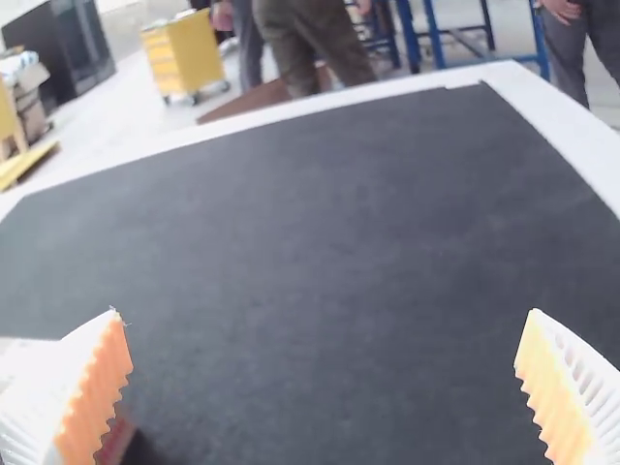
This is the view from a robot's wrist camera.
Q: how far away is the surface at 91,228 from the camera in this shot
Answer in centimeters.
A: 75.7 cm from the camera.
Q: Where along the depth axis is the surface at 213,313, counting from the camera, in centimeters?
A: It's 48.1 cm away.
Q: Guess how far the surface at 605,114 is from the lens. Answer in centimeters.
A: About 286.4 cm from the camera.
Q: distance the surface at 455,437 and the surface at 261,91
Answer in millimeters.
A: That's roughly 3277 mm.
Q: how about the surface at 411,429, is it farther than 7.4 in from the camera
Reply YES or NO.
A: YES.
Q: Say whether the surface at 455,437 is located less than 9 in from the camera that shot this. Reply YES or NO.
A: NO.
